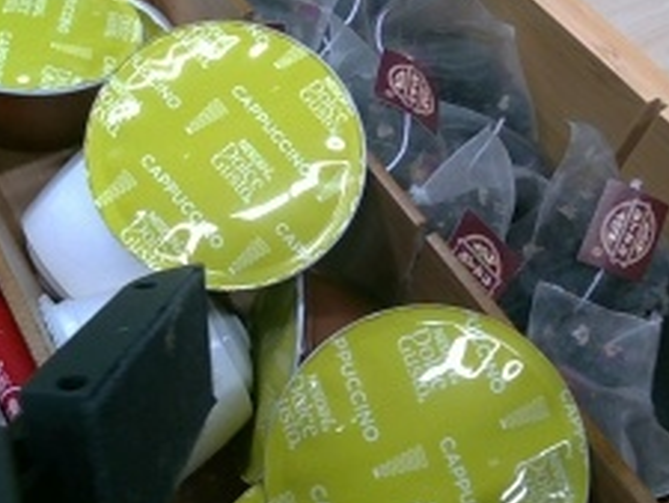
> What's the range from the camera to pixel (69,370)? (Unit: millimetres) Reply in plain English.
The camera sees pixel (69,370) at a depth of 69 millimetres.
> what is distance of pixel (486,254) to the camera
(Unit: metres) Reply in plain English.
From the viewpoint of this photo, pixel (486,254) is 0.145 metres away.
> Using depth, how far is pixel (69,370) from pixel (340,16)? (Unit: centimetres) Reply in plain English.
Pixel (69,370) and pixel (340,16) sit about 13.2 centimetres from each other.
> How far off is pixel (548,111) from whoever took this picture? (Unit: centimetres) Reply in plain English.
In this image, the depth of pixel (548,111) is roughly 17.2 centimetres.
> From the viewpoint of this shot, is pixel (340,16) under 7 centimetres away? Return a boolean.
false
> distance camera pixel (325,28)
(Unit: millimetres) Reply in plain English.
Looking through the camera, pixel (325,28) is about 166 millimetres away.
